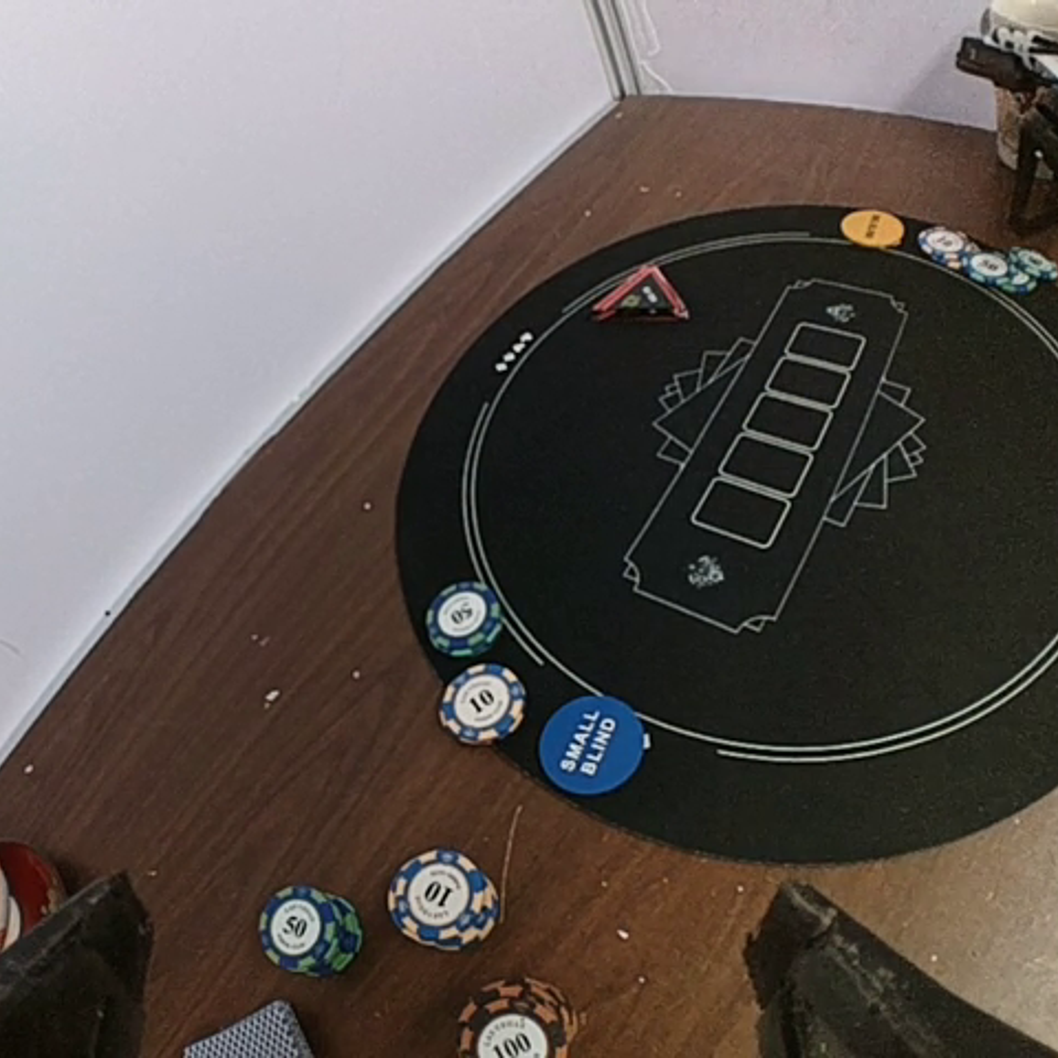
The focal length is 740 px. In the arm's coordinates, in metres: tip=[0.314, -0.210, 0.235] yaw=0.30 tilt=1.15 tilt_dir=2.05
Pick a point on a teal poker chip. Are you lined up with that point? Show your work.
Teal poker chip: pixel (461, 618)
Spot straight below the gripper: (652, 1013)
Error right in the image: about -0.075 m
Error up in the image: about 0.201 m
Image right, in the arm's axes = (cos(yaw), sin(yaw)) = (cos(0.30), sin(0.30)) = (0.955, 0.296)
Image up, in the arm's axes = (-sin(yaw), cos(yaw)) = (-0.296, 0.955)
Move = error right * image right + error up * image up = -0.075 * (0.955, 0.296) + 0.201 * (-0.296, 0.955) = (-0.131, 0.170) m
New position = tip + move = (0.314, -0.210) + (-0.131, 0.170) = (0.183, -0.040) m
Length of the move = sqrt((-0.131)^2 + 0.170^2) = 0.215 m
Lined up (within 0.02 m)? 0.215 >= 0.02, so no
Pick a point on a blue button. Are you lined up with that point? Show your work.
Blue button: pixel (594, 737)
Spot straight below the gripper: (652, 1013)
Error right in the image: about -0.014 m
Error up in the image: about 0.126 m
Image right, in the arm's axes = (cos(yaw), sin(yaw)) = (cos(0.30), sin(0.30)) = (0.955, 0.296)
Image up, in the arm's axes = (-sin(yaw), cos(yaw)) = (-0.296, 0.955)
Move = error right * image right + error up * image up = -0.014 * (0.955, 0.296) + 0.126 * (-0.296, 0.955) = (-0.051, 0.116) m
New position = tip + move = (0.314, -0.210) + (-0.051, 0.116) = (0.263, -0.094) m
Length of the move = sqrt((-0.051)^2 + 0.116^2) = 0.127 m
Lined up (within 0.02 m)? 0.127 >= 0.02, so no
